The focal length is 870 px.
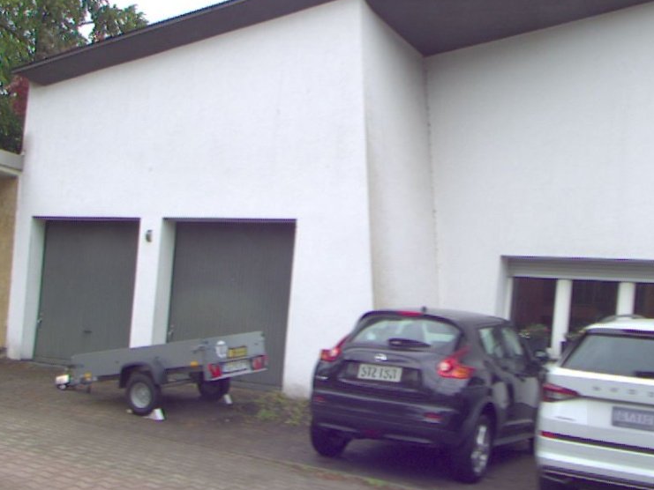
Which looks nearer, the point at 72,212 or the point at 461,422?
the point at 461,422

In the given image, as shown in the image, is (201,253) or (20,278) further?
(20,278)

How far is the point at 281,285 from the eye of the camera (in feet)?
39.5

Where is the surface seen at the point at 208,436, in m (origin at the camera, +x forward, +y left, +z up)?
(9.07, 1.25, -1.95)

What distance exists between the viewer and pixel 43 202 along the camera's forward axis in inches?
564

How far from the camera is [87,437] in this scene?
8409 mm

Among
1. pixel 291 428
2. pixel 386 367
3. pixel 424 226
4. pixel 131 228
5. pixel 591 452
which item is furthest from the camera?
pixel 131 228

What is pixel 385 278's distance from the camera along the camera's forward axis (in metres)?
11.3

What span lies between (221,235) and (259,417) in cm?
336

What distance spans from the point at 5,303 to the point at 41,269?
790 mm

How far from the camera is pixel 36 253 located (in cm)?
1446

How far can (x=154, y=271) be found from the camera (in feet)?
42.4

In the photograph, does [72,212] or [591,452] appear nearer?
[591,452]

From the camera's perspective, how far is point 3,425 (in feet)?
28.4

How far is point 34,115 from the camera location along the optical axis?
1460 centimetres

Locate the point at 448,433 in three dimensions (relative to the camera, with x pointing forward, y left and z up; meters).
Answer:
(7.56, -1.08, -1.60)

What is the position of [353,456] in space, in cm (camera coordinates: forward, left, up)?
(870, -27, -208)

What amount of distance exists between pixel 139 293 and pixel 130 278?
0.62 metres

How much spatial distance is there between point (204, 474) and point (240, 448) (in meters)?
1.40

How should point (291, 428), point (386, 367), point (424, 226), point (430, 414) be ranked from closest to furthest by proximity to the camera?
point (430, 414), point (386, 367), point (291, 428), point (424, 226)

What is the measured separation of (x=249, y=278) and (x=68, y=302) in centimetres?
357

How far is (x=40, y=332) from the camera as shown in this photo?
47.1 ft

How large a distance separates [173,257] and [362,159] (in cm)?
345
